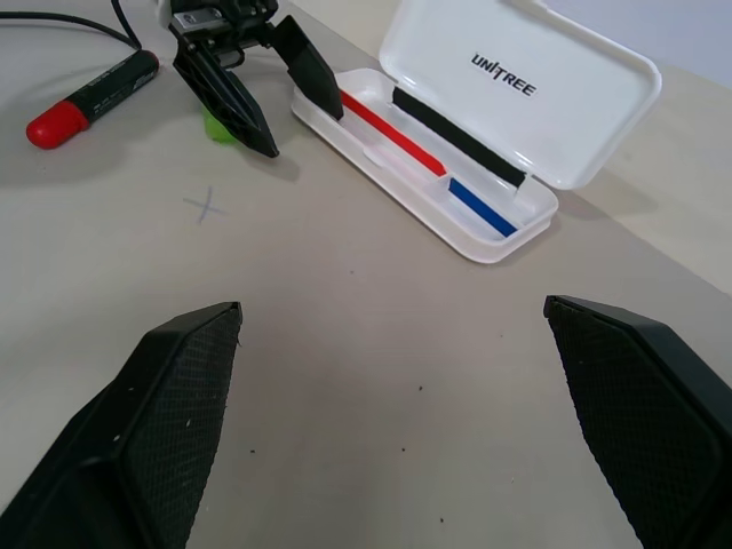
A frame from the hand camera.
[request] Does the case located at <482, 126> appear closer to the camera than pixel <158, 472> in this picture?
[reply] No.
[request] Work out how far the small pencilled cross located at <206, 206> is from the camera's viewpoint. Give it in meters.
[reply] That's 0.267 m.
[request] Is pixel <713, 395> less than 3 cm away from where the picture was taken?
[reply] No.
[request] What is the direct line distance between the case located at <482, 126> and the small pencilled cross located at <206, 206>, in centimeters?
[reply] Straight line: 21.2 cm.
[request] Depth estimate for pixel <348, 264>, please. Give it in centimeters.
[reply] Approximately 25.6 cm.
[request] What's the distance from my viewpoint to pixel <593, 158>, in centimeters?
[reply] 30.1 cm, roughly.
